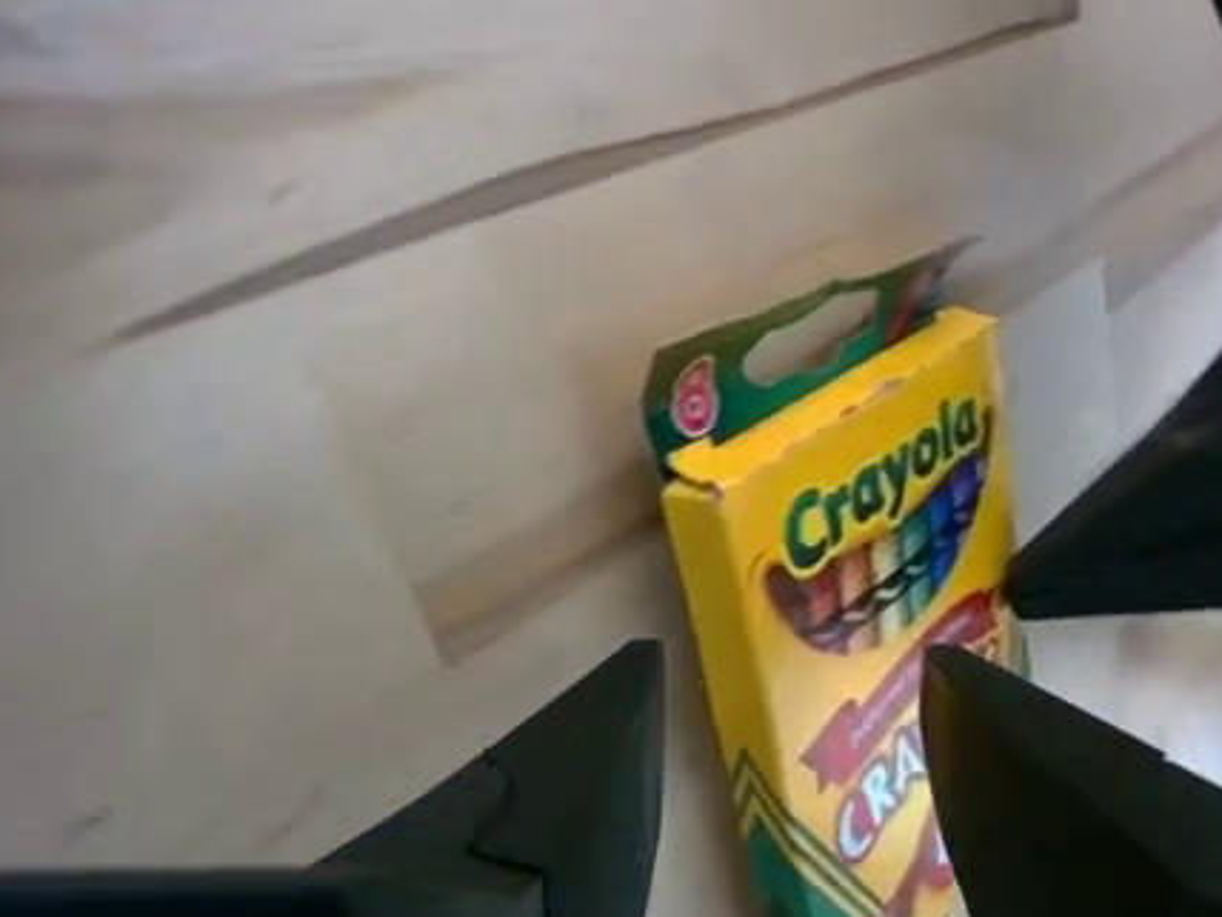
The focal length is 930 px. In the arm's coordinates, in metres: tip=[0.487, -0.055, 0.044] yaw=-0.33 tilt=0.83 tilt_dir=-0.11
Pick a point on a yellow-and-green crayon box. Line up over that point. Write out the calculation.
Yellow-and-green crayon box: at (837, 492)
Spot straight below the gripper: (726, 657)
Offset right in the image ≈ 0.019 m
Offset up in the image ≈ 0.019 m
Image right, in the arm's axes = (cos(yaw), sin(yaw)) = (cos(-0.33), sin(-0.33)) = (0.946, -0.324)
Image up, in the arm's axes = (-sin(yaw), cos(yaw)) = (0.324, 0.946)
Move = offset right × image right + offset up × image up = 0.019 × (0.946, -0.324) + 0.019 × (0.324, 0.946) = (0.024, 0.012) m
Goal = tip + move = (0.487, -0.055) + (0.024, 0.012) = (0.511, -0.043) m
Distance to move = √(0.024² + 0.012²) = 0.027 m
Lined up before moving (within 0.02 m)? 0.027 ≥ 0.02, so no
